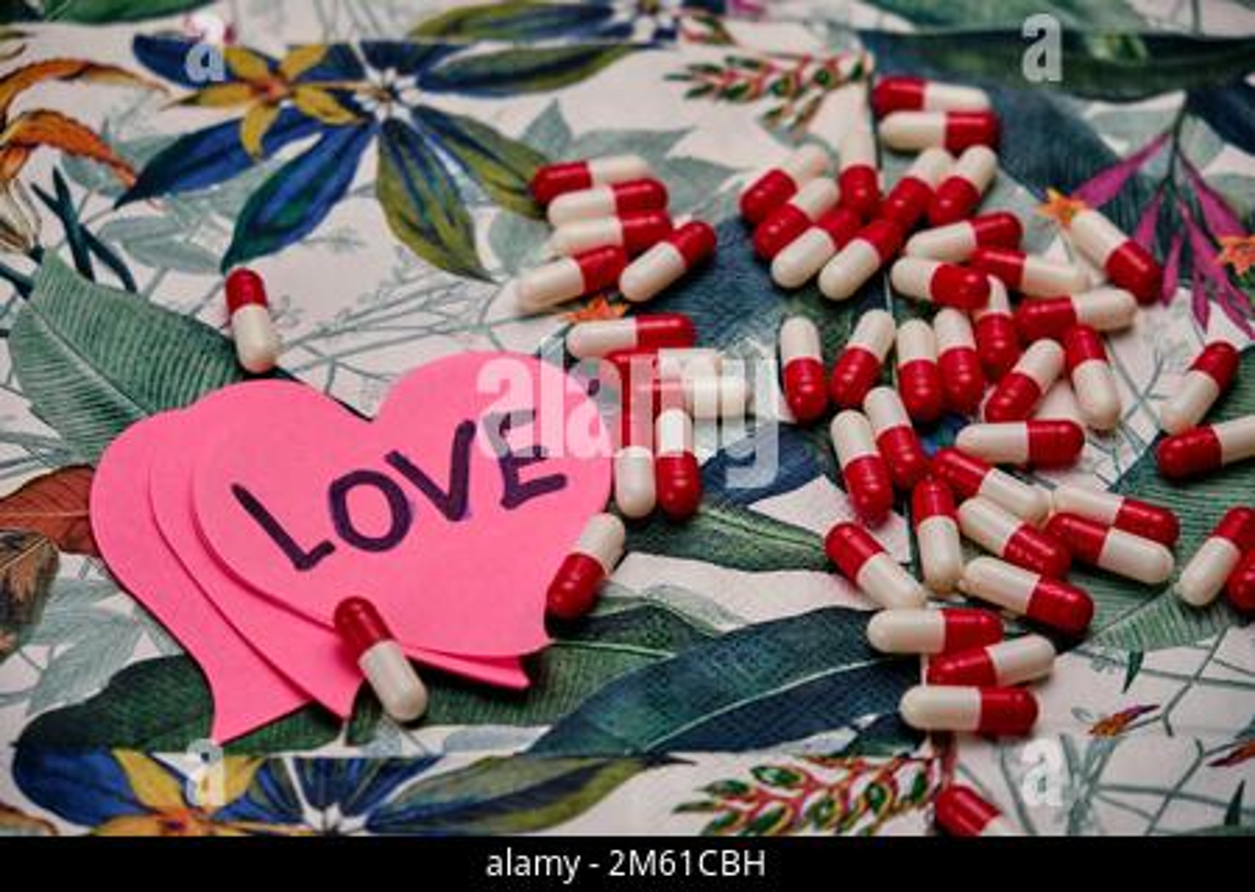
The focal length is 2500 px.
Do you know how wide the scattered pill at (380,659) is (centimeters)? 0.6 cm.
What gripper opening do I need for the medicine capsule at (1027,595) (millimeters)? 6 mm.
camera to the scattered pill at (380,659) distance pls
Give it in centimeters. 36.5 cm.
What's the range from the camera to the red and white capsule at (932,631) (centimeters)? 37.3 cm.
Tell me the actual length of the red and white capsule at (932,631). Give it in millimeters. 20 mm.
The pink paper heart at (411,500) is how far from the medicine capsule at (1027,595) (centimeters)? 9.6 cm.
